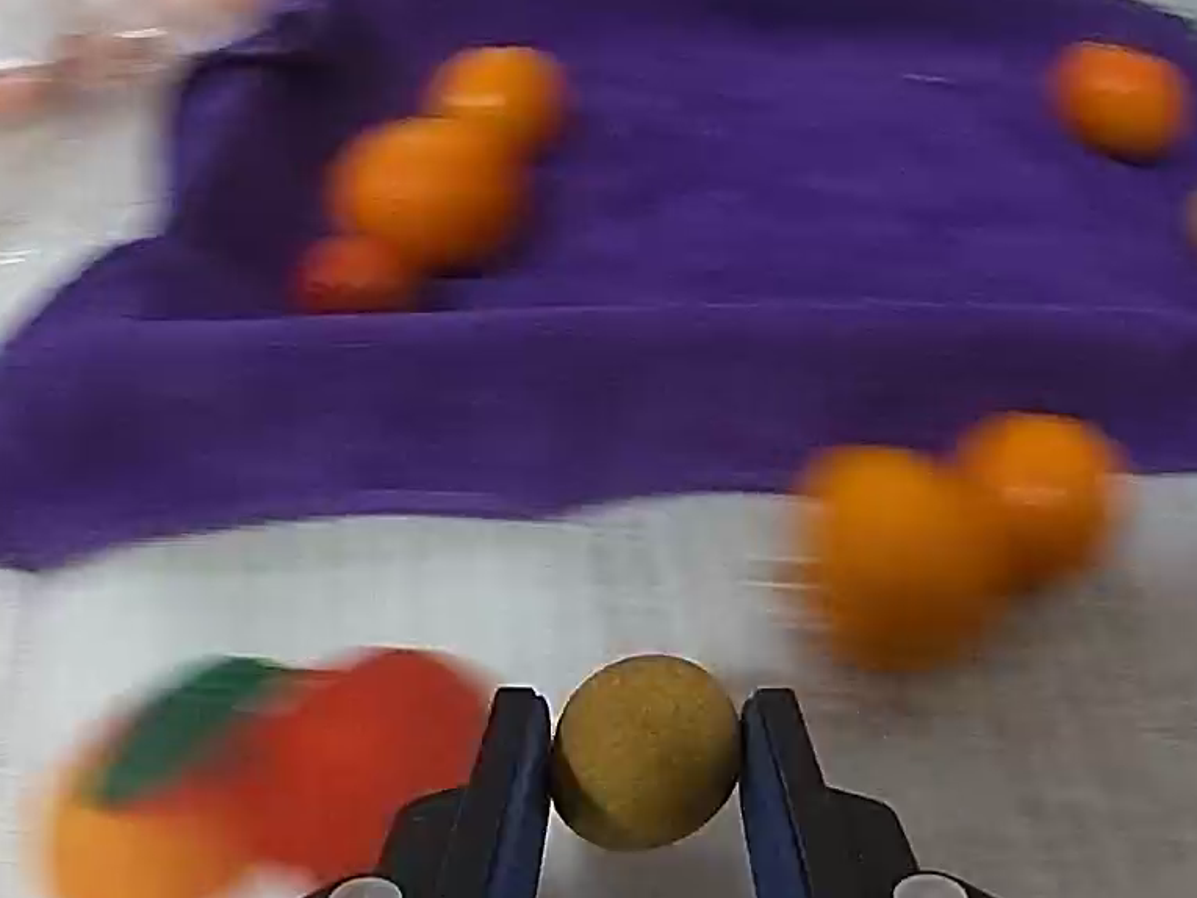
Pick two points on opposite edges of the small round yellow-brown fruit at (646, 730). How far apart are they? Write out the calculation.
Physical span ~ 2.4 cm
Edge pixels: (646, 656), (646, 851)
Span in pixels = 851 - 656 = 195 px
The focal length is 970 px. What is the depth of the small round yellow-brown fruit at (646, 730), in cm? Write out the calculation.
Distance = focal length * physical span / span in pixels = 970 * 2.4 / 195 = 11.9 cm
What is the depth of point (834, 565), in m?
0.15
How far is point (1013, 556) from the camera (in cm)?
15.3
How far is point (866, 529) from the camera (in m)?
0.15
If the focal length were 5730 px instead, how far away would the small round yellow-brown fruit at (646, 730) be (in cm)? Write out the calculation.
Distance = focal length * physical span / span in pixels = 5730 * 2.4 / 195 = 70.5 cm
